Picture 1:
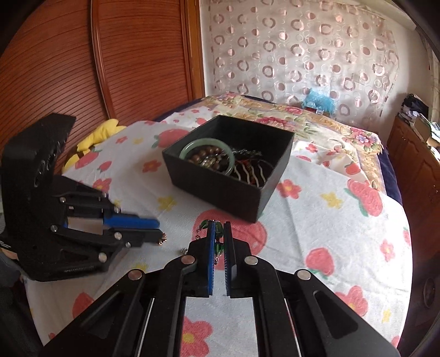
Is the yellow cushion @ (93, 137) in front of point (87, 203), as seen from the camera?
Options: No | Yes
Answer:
No
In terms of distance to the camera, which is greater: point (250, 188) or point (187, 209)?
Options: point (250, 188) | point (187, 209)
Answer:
point (187, 209)
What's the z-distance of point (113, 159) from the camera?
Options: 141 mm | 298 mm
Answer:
298 mm
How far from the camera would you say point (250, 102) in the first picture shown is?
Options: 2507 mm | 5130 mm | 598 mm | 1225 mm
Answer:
1225 mm
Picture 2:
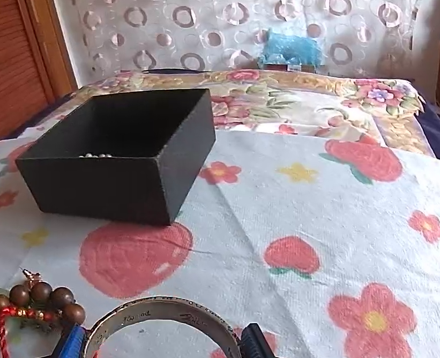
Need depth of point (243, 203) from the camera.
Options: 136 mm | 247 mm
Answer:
247 mm
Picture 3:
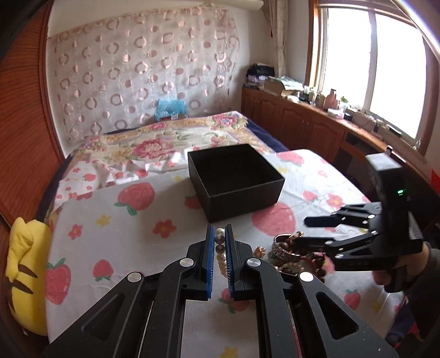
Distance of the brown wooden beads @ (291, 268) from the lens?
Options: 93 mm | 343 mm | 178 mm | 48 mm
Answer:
178 mm
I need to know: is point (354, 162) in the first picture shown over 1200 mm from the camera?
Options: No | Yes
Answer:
No
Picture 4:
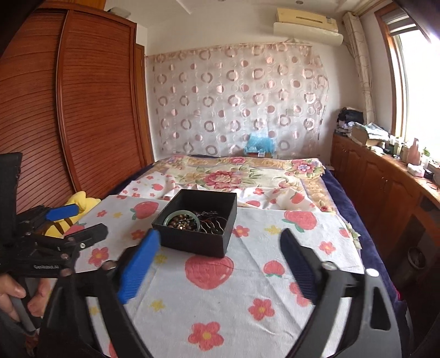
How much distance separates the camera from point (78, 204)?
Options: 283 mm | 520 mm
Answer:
520 mm
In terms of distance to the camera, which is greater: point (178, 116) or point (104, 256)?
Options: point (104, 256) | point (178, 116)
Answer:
point (178, 116)
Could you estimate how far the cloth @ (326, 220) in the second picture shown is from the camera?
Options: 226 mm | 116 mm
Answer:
226 mm
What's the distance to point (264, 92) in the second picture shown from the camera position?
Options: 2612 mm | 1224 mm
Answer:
1224 mm
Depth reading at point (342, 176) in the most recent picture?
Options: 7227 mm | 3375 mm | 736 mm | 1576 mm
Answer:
1576 mm
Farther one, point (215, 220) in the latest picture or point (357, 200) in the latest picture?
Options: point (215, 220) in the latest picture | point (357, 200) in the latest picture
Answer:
point (357, 200) in the latest picture
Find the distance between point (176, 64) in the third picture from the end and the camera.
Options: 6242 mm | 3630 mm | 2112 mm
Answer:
2112 mm
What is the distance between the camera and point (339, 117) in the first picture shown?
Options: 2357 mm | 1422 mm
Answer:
1422 mm
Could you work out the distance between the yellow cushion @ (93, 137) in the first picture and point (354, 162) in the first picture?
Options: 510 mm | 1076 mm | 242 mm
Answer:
1076 mm
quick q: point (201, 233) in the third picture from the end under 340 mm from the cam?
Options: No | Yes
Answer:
Yes
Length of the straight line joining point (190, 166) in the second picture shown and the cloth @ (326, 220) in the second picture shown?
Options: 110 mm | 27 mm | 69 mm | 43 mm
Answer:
110 mm
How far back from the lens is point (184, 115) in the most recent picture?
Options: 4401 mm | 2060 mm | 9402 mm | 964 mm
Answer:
2060 mm
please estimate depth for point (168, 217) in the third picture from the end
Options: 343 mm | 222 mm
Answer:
222 mm
